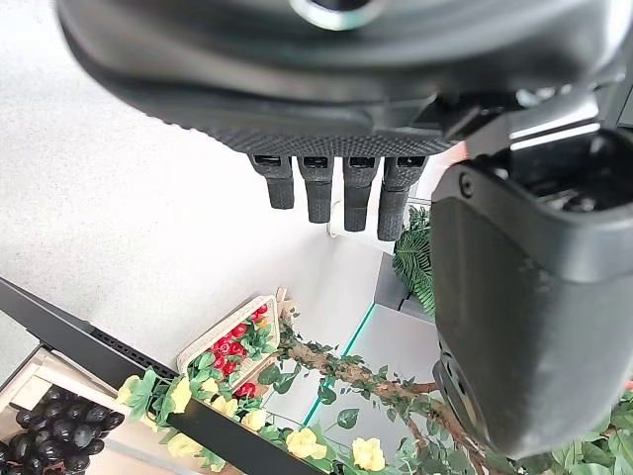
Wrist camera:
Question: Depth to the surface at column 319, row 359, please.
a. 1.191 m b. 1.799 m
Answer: a.

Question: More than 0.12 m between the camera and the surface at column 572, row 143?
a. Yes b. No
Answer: b.

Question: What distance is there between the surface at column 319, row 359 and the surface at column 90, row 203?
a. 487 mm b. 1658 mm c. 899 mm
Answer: c.

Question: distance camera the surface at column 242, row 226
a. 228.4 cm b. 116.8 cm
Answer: b.

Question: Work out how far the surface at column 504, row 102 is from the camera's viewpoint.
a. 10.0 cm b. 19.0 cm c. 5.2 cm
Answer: c.

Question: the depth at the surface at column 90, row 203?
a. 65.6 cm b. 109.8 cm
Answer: a.

